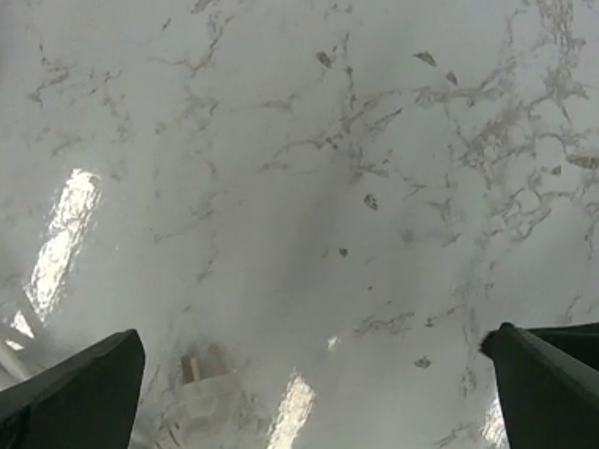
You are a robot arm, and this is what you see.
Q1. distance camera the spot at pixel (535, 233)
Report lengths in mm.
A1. Roughly 390 millimetres from the viewpoint.

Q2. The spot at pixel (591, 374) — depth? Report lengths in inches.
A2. That's 4 inches.

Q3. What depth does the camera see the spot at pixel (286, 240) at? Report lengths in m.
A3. Somewhere near 0.35 metres.

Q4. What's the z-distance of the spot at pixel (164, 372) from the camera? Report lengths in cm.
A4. 34 centimetres or so.

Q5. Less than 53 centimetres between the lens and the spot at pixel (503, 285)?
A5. yes

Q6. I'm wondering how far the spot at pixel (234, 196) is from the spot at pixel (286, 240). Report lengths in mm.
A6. The distance is about 38 millimetres.

